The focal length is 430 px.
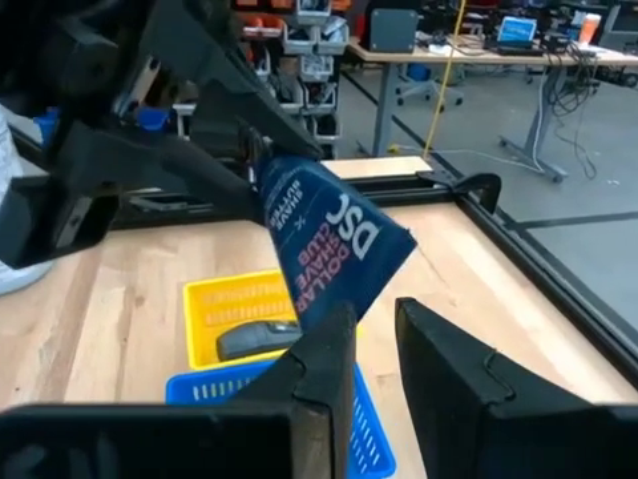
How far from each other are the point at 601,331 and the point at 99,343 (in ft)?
1.751

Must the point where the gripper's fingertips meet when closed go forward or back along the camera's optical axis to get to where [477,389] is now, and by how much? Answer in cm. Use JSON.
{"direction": "back", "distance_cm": 4.8}

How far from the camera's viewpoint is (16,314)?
46.3cm

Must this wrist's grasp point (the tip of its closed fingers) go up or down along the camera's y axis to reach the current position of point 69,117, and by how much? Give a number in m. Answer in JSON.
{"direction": "up", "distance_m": 0.065}

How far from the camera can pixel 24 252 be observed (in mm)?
176

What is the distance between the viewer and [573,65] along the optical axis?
246.8cm

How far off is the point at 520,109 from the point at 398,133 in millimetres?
1579

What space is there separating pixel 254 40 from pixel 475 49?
118.0 centimetres

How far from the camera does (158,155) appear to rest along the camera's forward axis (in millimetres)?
169

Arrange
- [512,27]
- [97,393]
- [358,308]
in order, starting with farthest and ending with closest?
[512,27] > [97,393] > [358,308]

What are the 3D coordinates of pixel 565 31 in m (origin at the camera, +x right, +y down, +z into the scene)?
(1.548, -1.306, 2.629)

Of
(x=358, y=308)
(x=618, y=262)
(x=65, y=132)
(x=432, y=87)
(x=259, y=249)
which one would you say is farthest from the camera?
(x=432, y=87)

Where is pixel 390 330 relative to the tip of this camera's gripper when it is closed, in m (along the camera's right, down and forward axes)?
(0.064, 0.081, 0.361)

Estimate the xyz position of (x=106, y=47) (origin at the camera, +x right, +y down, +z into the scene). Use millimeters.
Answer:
(-77, -70, 157)

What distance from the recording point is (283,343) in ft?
1.303

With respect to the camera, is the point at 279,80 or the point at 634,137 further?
the point at 634,137

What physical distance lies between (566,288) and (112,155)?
53.4 centimetres

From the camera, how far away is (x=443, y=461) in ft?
0.244

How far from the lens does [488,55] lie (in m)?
2.225

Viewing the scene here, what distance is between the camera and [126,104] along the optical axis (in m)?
0.177

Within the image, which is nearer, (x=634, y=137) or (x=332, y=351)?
(x=332, y=351)

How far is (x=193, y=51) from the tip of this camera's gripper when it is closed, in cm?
11.5

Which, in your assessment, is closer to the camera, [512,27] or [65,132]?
[65,132]

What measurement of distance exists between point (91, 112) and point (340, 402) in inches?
6.24

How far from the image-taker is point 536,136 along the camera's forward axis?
283.5cm

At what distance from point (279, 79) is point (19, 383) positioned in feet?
6.555

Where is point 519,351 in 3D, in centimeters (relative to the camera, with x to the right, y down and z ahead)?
(21.4, 12.0, 45.1)
